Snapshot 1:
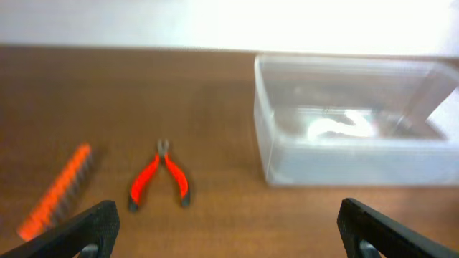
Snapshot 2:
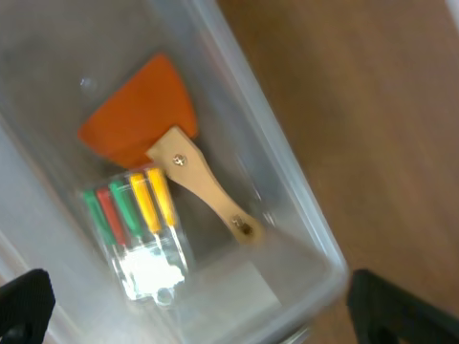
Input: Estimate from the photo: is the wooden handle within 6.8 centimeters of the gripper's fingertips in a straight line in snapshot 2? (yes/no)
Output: no
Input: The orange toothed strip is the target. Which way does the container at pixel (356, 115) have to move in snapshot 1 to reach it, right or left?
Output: left
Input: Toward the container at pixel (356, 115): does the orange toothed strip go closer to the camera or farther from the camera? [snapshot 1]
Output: farther
